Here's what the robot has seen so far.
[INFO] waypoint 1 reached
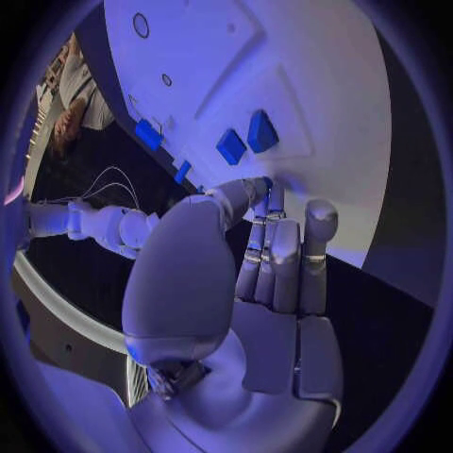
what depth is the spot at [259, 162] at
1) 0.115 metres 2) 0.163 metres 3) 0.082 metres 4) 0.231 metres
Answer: 1)
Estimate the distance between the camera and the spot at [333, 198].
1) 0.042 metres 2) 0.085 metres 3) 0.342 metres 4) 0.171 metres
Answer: 2)
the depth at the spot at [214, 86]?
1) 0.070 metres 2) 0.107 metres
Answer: 1)
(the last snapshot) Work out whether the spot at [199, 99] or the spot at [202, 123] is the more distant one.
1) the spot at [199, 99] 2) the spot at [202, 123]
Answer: 2)
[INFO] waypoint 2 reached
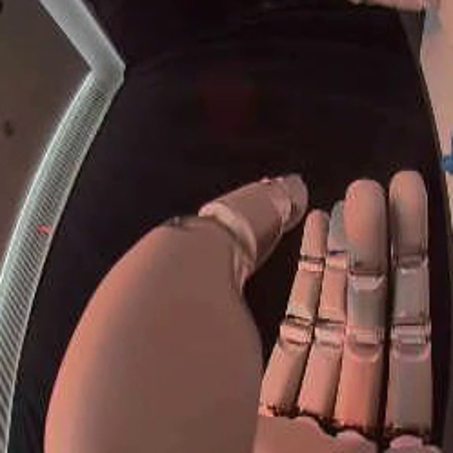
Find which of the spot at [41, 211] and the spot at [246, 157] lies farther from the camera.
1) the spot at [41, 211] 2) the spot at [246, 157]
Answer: 1)
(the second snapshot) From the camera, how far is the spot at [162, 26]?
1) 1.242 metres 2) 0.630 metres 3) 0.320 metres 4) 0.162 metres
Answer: 1)
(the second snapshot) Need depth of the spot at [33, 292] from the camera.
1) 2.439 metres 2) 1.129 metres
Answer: 2)
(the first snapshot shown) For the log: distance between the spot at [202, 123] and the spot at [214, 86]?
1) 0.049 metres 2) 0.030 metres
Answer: 1)
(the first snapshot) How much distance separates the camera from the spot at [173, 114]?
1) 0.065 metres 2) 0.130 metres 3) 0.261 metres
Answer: 2)
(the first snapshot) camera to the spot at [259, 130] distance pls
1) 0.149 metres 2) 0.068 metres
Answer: 2)
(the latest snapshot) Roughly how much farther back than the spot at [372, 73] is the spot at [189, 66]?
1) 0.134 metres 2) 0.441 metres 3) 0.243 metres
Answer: 2)
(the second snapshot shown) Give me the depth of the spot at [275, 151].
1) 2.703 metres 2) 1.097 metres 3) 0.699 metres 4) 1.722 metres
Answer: 3)
